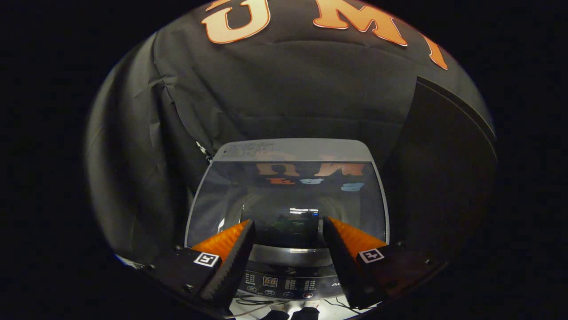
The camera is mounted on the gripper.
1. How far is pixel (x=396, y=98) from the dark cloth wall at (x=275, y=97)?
About 50.5 centimetres.
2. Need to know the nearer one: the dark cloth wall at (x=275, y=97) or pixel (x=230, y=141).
The dark cloth wall at (x=275, y=97) is the nearer one.
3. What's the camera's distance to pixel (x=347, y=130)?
57.5 centimetres from the camera.
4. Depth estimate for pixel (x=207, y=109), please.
Approximately 56.5 centimetres.
